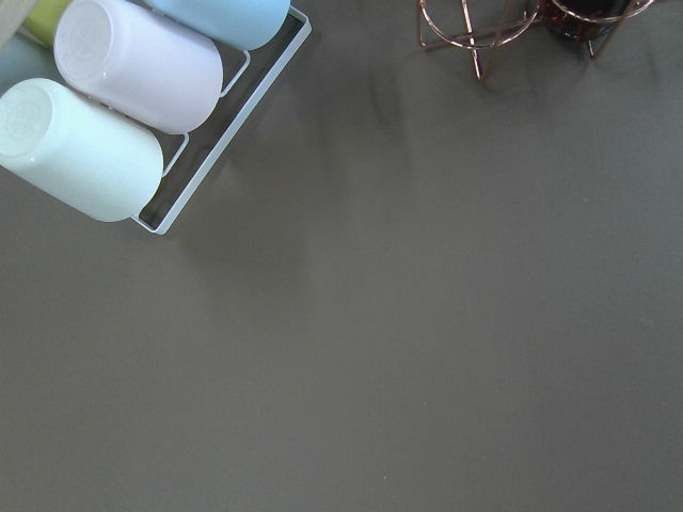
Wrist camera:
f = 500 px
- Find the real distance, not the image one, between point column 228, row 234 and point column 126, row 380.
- 15.3 centimetres
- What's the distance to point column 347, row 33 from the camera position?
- 43.2 centimetres
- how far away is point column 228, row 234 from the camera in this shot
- 42.7 centimetres
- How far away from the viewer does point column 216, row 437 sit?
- 40.9 centimetres
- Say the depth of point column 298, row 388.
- 40.4 centimetres
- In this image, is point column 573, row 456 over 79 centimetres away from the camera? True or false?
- false
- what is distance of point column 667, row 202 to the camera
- 37.8 centimetres
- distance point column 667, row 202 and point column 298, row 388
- 32.2 centimetres
